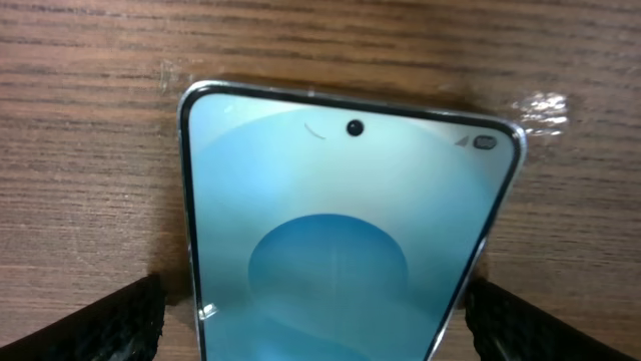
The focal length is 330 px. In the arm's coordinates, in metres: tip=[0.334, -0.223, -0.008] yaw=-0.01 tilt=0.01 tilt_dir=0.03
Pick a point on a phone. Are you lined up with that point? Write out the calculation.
Phone: at (346, 189)
Going straight down, the gripper lands at: (317, 296)
Gap right in the picture ≈ 0.007 m
Gap up in the picture ≈ 0.038 m
Picture right, in the arm's axes = (cos(yaw), sin(yaw)) = (cos(-0.01), sin(-0.01)) = (1.000, -0.010)
Picture up, in the arm's axes = (-sin(yaw), cos(yaw)) = (0.010, 1.000)
Move = gap right × picture right + gap up × picture up = 0.007 × (1.000, -0.010) + 0.038 × (0.010, 1.000) = (0.007, 0.038) m
Target = tip + move = (0.334, -0.223) + (0.007, 0.038) = (0.341, -0.185) m
Distance to move = √(0.007² + 0.038²) = 0.039 m
Lined up (within 0.02 m)? 0.039 ≥ 0.02, so no
